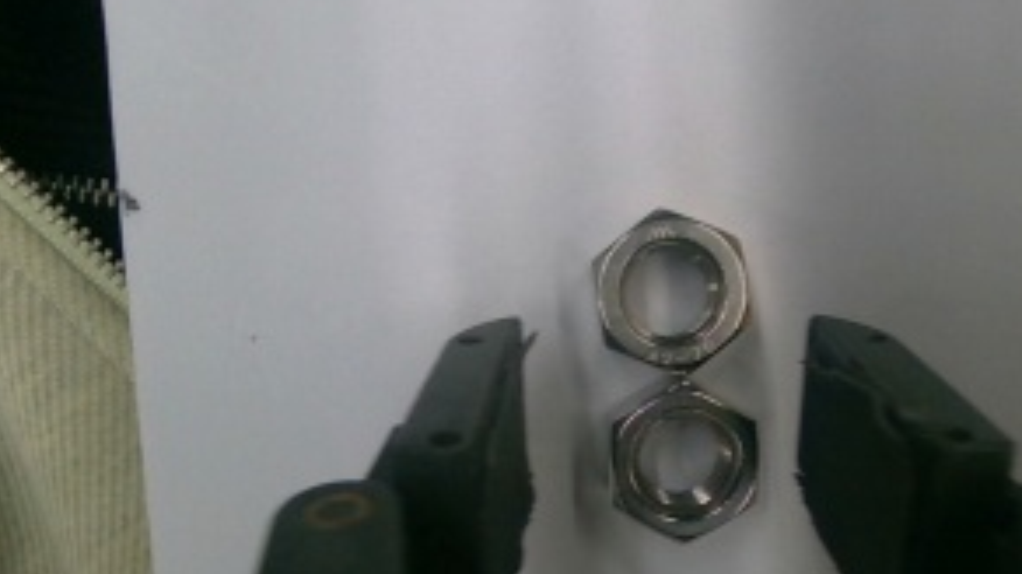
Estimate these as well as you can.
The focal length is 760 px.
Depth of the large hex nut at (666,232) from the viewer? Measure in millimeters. That's 110 mm.
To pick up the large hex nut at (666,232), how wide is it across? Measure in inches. 0.8 in or so.
